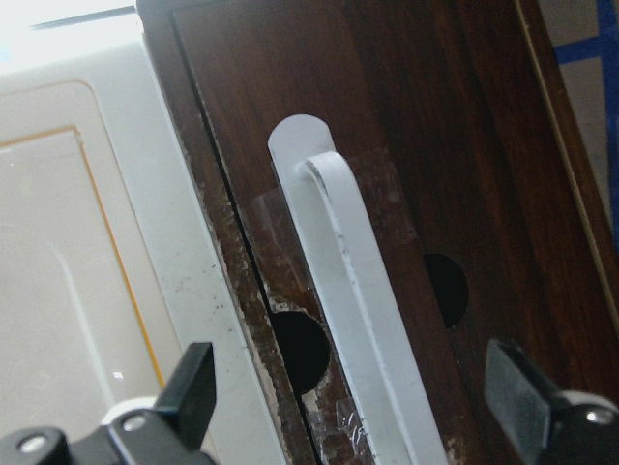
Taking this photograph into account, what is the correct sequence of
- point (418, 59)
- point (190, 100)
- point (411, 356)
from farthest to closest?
point (418, 59)
point (190, 100)
point (411, 356)

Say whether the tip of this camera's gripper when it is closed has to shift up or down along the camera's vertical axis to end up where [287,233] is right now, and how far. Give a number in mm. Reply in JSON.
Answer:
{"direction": "up", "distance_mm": 37}

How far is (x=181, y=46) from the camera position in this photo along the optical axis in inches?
7.80

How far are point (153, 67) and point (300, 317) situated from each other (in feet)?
0.420

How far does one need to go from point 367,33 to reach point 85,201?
15.0 centimetres

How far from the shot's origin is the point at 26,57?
18.8 cm

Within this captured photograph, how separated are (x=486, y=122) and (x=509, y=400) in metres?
0.153

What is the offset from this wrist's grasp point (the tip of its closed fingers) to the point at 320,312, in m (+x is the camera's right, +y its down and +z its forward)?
(-0.010, -0.002, 0.044)

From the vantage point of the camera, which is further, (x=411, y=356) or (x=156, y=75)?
(x=156, y=75)

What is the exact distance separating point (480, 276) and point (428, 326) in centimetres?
3.8

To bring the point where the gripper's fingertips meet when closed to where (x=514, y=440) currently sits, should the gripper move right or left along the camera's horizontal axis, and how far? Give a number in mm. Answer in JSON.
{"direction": "right", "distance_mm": 42}

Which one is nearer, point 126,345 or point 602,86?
point 126,345

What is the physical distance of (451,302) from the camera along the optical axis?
8.78 inches

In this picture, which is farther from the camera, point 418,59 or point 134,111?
point 418,59

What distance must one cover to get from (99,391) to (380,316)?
4.78 inches

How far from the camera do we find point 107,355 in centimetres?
19.0

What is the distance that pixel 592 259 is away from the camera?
0.801ft

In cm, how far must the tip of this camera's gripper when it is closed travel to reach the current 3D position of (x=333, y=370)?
5.2

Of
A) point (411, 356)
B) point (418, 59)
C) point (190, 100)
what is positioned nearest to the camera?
point (411, 356)

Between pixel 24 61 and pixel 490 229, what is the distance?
0.226 metres

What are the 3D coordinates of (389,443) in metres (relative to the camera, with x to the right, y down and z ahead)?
(0.032, 0.093, 0.199)

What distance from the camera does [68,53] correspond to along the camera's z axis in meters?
0.193

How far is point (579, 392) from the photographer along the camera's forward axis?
239 millimetres

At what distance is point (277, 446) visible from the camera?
0.204 m

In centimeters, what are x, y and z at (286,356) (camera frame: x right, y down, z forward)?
(-1.4, 5.6, 20.1)

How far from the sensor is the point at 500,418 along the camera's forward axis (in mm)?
133

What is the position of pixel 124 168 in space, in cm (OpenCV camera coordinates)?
(-8.3, -2.7, 19.5)
